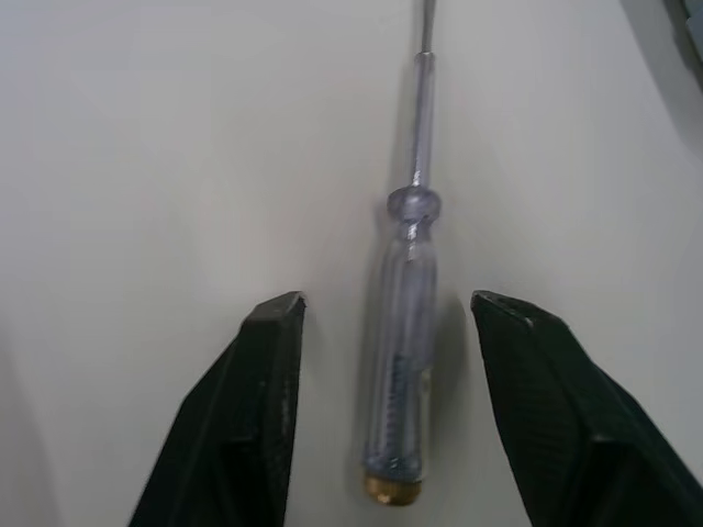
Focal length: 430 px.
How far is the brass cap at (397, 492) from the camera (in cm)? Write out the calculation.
True span ≈ 1.1 cm
Edge pixels: (365, 487), (417, 496)
Apparent span = √((417 - 365)² + (496 - 487)²) = 53 px
Distance = focal length · true span / apparent span = 430 · 1.1 / 53 = 8.9 cm
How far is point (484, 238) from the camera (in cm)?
11.2
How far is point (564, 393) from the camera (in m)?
0.064
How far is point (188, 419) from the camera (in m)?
0.064
